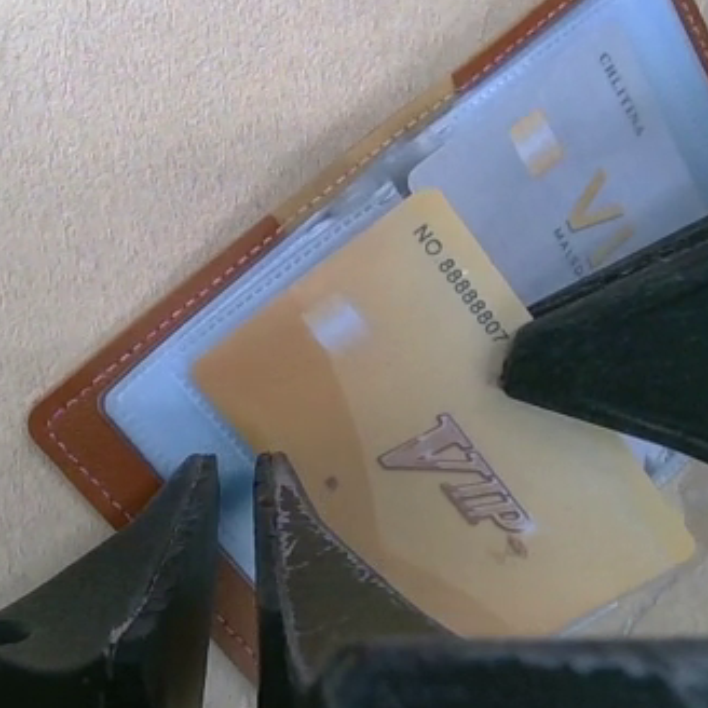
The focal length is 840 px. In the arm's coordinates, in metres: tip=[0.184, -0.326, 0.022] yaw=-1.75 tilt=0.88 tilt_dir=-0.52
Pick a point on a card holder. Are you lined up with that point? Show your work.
Card holder: pixel (128, 415)
Going straight down, the gripper lands at: (215, 462)
Error right in the image ≈ -0.017 m
Error up in the image ≈ 0.010 m
Image right, in the arm's axes = (cos(yaw), sin(yaw)) = (cos(-1.75), sin(-1.75)) = (-0.178, -0.984)
Image up, in the arm's axes = (-sin(yaw), cos(yaw)) = (0.984, -0.178)
Move = error right · image right + error up · image up = -0.017 · (-0.178, -0.984) + 0.010 · (0.984, -0.178) = (0.013, 0.015) m
Target = tip + move = (0.184, -0.326) + (0.013, 0.015) = (0.197, -0.311) m
Length of the move = √(0.013² + 0.015²) = 0.01985 m
Lined up (within 0.02 m)? 0.01985 < 0.02, so yes
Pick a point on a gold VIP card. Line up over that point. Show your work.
Gold VIP card: pixel (512, 516)
Going straight down, the gripper lands at: (215, 462)
Error right in the image ≈ 0.050 m
Error up in the image ≈ -0.009 m
Image right, in the arm's axes = (cos(yaw), sin(yaw)) = (cos(-1.75), sin(-1.75)) = (-0.178, -0.984)
Image up, in the arm's axes = (-sin(yaw), cos(yaw)) = (0.984, -0.178)
Move = error right · image right + error up · image up = 0.050 · (-0.178, -0.984) + (-0.009) · (0.984, -0.178) = (-0.018, -0.048) m
Target = tip + move = (0.184, -0.326) + (-0.018, -0.048) = (0.166, -0.374) m
Length of the move = √((-0.018)² + (-0.048)²) = 0.051 m
Lined up before the move (within 0.02 m)? 0.051 ≥ 0.02, so no
